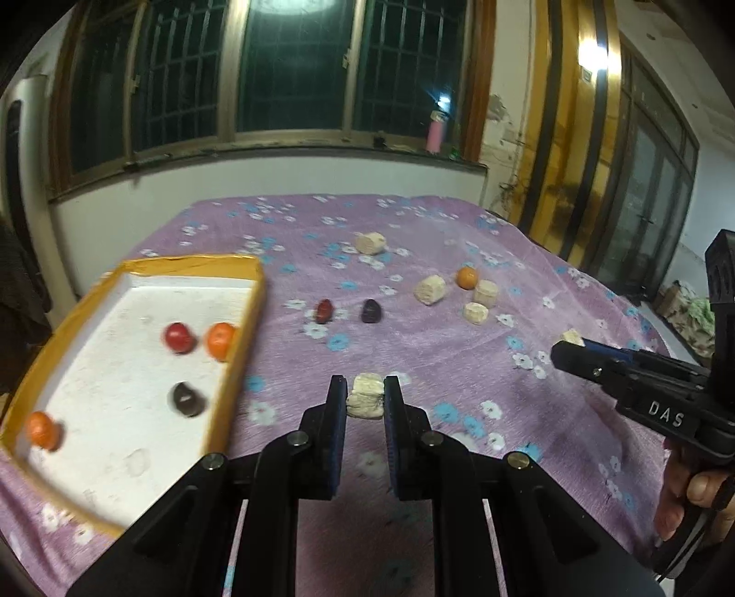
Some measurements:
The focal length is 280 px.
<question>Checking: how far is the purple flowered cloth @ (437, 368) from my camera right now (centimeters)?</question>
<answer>24.9</answer>
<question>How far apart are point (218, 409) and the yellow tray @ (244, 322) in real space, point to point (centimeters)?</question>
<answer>8.2</answer>
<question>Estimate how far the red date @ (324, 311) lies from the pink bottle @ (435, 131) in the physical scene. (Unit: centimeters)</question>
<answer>128.7</answer>
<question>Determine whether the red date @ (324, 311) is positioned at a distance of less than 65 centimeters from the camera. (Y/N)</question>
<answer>Y</answer>
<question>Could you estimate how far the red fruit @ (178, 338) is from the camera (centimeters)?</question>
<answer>21.5</answer>
